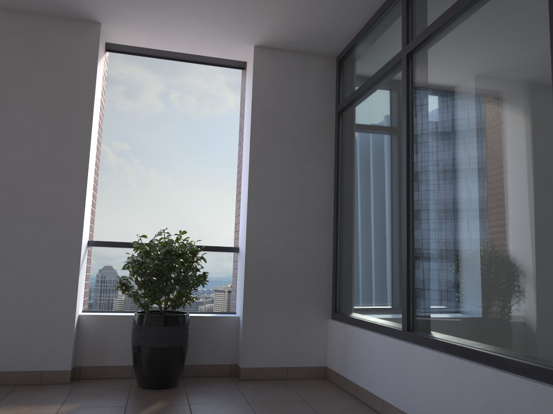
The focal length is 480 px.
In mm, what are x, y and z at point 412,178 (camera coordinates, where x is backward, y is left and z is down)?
(-3026, -862, -183)

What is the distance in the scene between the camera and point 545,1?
2045 millimetres

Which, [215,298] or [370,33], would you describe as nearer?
[370,33]

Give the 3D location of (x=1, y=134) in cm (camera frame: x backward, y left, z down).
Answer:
(-371, 213, -56)

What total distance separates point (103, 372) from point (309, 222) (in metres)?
2.08

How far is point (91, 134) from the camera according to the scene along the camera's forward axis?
387cm

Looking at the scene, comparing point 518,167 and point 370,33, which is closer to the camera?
point 518,167

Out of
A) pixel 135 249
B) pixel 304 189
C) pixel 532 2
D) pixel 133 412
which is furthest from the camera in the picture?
pixel 304 189

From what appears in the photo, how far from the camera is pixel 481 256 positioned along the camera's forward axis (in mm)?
2337

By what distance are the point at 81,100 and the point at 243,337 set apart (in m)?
2.35

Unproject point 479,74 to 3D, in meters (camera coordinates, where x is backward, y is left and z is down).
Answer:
(-2.45, -1.04, -0.68)

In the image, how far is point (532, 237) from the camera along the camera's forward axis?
2.03 m

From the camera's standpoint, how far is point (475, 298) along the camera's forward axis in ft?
7.75

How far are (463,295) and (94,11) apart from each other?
3.42m

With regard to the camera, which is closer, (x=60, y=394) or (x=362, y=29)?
(x=60, y=394)

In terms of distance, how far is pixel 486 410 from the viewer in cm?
215

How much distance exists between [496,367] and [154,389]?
2.42 m

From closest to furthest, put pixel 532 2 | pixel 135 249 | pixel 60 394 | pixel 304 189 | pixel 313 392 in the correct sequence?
pixel 532 2 → pixel 60 394 → pixel 313 392 → pixel 135 249 → pixel 304 189

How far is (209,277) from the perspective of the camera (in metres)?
4.30

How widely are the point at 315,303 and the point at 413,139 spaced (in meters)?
1.77

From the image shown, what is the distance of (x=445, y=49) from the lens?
2758 millimetres

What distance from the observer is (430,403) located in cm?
257

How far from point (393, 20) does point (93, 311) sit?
10.8ft
